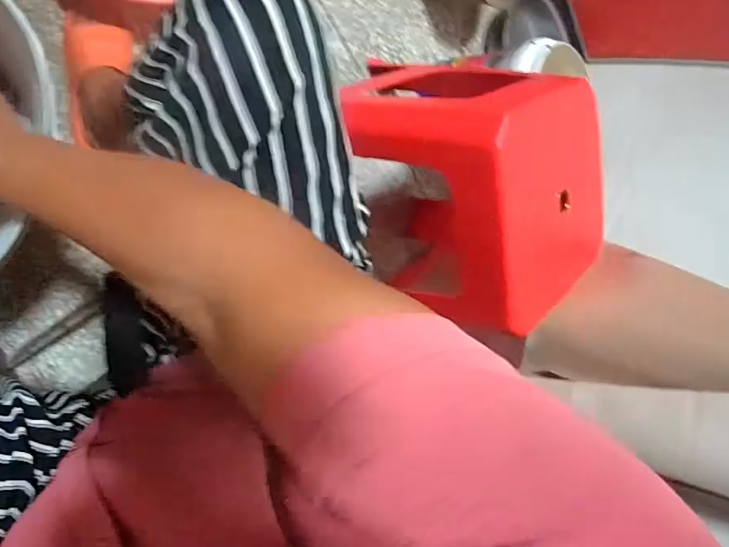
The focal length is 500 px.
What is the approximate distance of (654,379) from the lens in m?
0.527

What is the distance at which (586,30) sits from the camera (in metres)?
1.332

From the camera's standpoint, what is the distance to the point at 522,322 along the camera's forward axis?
60.5 cm

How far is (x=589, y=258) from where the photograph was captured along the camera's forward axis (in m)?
0.692

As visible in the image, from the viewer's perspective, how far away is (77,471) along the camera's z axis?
20.5 centimetres

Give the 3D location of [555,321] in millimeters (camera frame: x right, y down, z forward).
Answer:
(279, 73, 685)

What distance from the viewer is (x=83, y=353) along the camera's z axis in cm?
68.7

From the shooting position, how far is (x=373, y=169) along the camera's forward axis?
1.027 metres

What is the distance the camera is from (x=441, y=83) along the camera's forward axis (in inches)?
28.95

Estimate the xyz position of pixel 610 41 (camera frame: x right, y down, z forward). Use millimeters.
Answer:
(821, -717, 1331)

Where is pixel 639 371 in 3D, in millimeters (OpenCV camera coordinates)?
(350, 129, 550)

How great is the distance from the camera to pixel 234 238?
0.220 m
